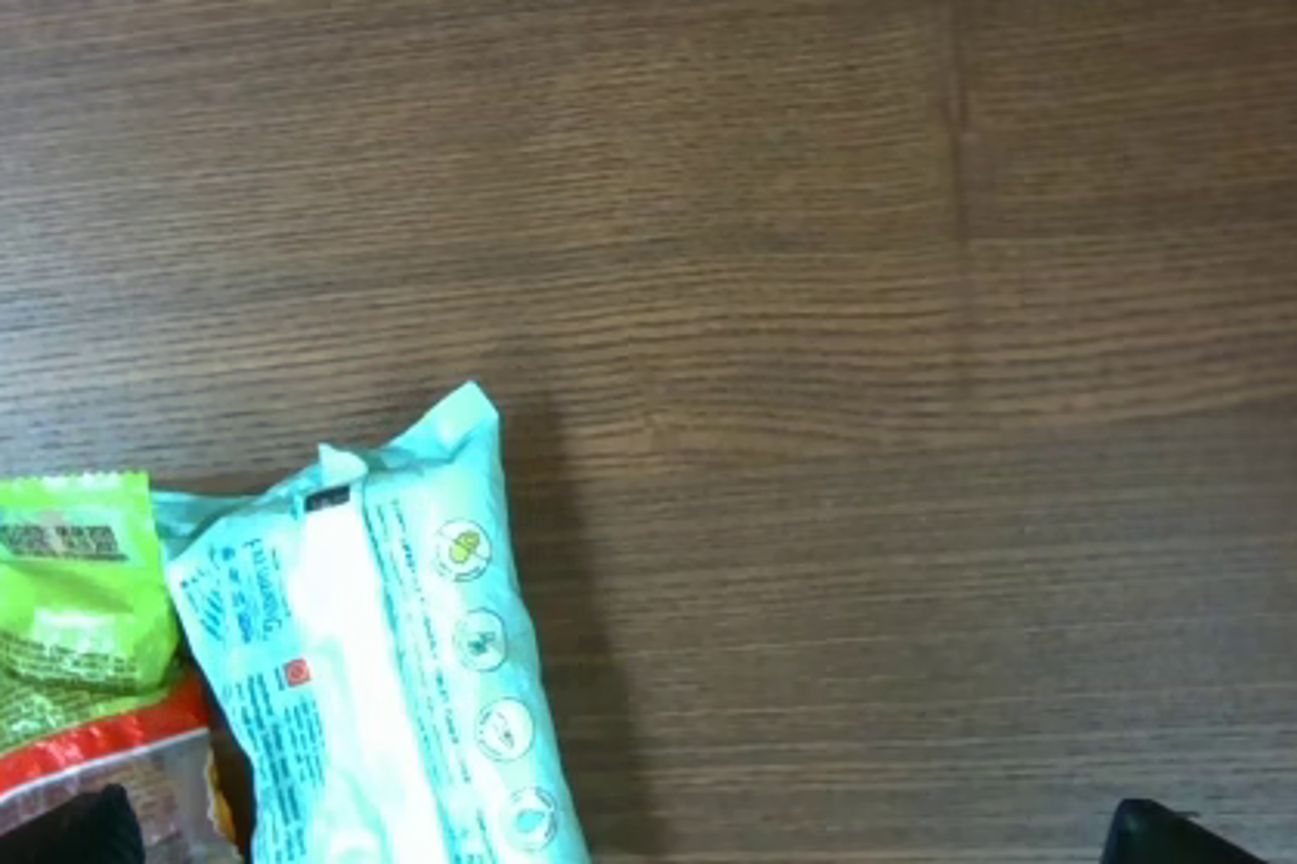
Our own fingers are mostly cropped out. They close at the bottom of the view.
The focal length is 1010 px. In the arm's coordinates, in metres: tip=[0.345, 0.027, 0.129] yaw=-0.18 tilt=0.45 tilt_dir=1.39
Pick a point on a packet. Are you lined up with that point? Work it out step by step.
Packet: pixel (342, 583)
Spot straight below the gripper: (621, 642)
Error right in the image ≈ -0.058 m
Error up in the image ≈ 0.015 m
Image right, in the arm's axes = (cos(yaw), sin(yaw)) = (cos(-0.18), sin(-0.18)) = (0.984, -0.179)
Image up, in the arm's axes = (-sin(yaw), cos(yaw)) = (0.179, 0.984)
Move = error right × image right + error up × image up = -0.058 × (0.984, -0.179) + 0.015 × (0.179, 0.984) = (-0.054, 0.025) m
Target = tip + move = (0.345, 0.027) + (-0.054, 0.025) = (0.291, 0.052) m
Length of the move = √((-0.054)² + 0.025²) = 0.060 m
Lined up (within 0.02 m)? 0.060 ≥ 0.02, so no
